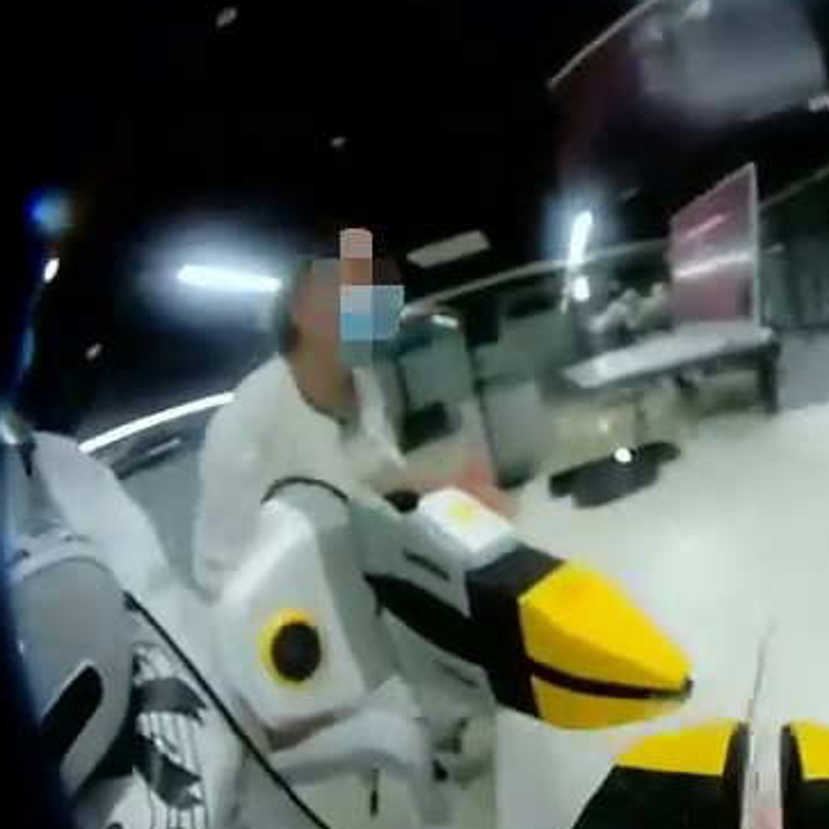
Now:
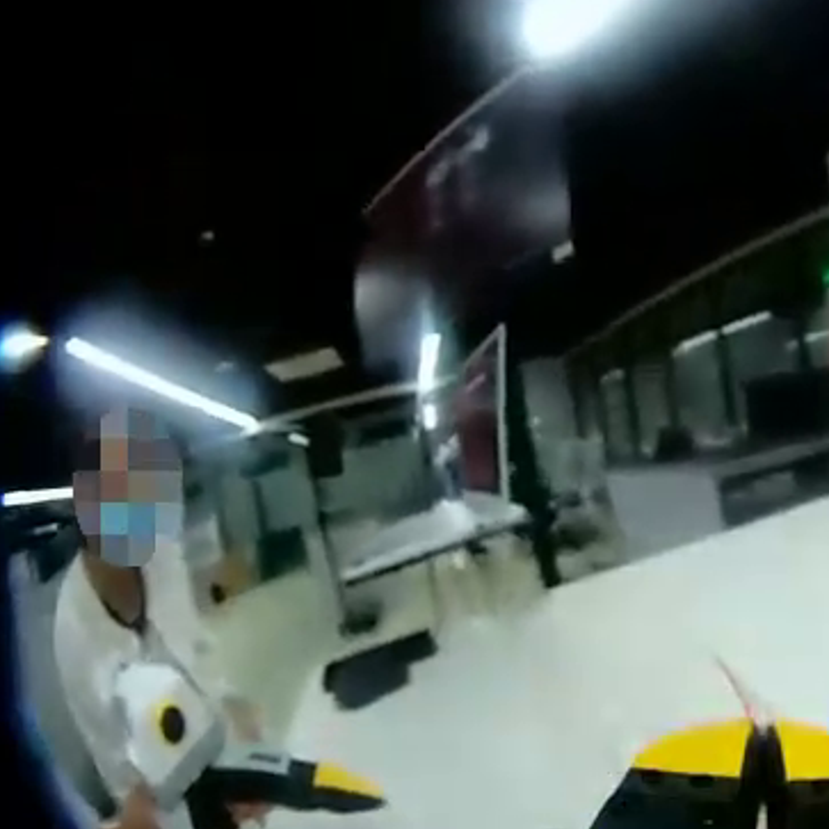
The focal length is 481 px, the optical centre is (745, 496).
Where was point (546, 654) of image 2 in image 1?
[806, 456]
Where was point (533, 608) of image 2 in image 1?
[769, 427]
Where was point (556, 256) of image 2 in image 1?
[812, 107]
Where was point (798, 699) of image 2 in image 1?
out of view
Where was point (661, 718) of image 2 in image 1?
out of view
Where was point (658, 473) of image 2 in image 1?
out of view
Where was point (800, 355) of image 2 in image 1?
out of view
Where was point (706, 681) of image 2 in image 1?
out of view
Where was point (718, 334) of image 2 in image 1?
out of view
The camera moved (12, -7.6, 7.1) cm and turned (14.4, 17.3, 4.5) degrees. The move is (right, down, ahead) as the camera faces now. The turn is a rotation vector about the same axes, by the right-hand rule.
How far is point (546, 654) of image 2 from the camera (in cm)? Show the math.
In image 1: (806, 456)
Lens distortion: too large to triangulate
Estimated depth ~ 46.9 cm
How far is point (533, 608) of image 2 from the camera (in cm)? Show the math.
In image 1: (769, 427)
Lens distortion: too large to triangulate
Estimated depth ~ 61.6 cm
